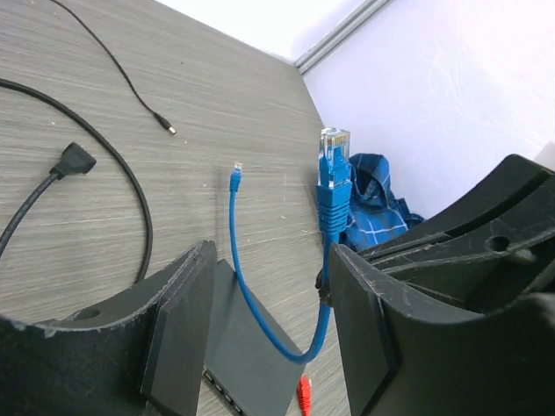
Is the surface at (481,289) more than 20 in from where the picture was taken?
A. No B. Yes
A
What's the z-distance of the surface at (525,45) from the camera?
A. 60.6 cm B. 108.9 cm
A
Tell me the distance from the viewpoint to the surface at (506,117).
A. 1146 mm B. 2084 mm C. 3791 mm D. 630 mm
D
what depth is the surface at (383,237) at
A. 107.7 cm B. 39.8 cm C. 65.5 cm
C
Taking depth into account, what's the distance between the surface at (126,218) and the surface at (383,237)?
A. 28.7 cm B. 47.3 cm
B
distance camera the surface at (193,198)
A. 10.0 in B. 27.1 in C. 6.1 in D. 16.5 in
D
